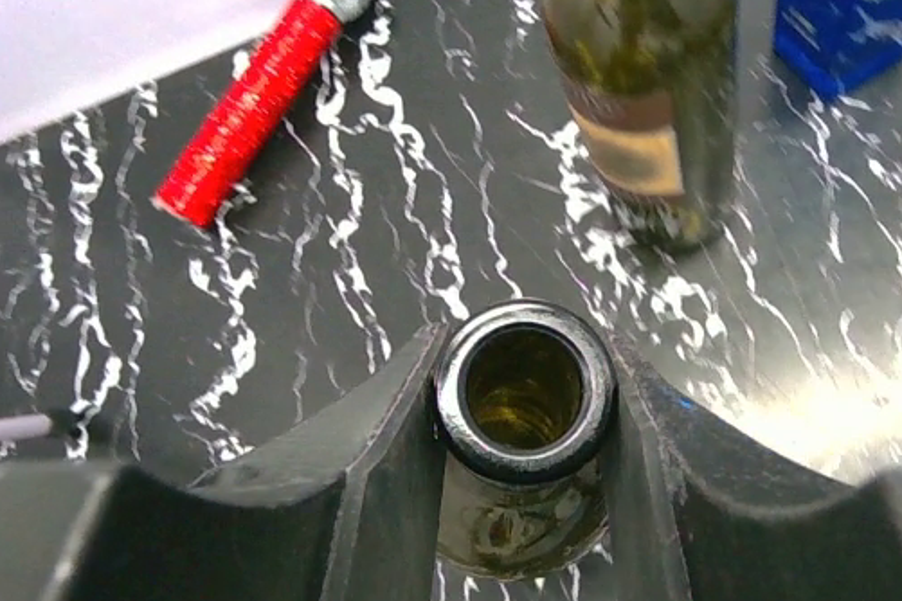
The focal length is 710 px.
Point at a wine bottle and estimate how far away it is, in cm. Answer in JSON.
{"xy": [523, 387], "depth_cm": 14.7}
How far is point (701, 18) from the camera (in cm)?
24.5
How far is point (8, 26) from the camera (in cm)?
51.8
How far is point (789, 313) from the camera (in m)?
0.389
